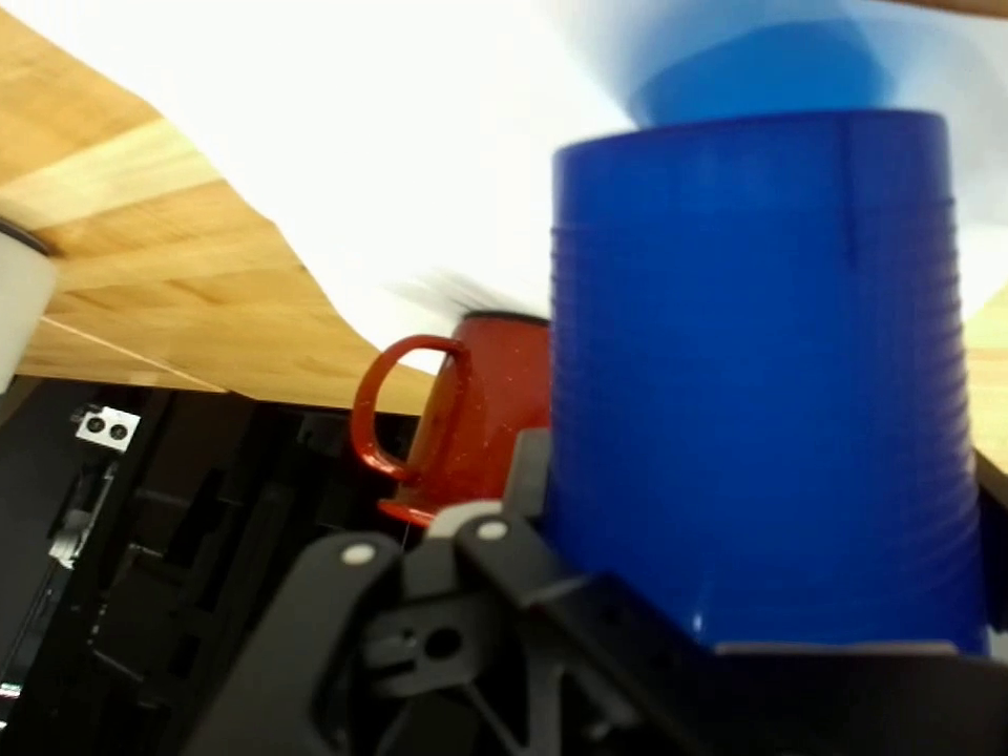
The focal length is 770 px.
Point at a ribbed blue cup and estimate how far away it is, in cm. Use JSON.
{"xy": [762, 481], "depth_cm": 10.7}
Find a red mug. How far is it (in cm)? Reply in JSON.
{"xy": [487, 402], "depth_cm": 27.8}
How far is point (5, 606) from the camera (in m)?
4.164
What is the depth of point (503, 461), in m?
0.269
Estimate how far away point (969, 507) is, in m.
0.121
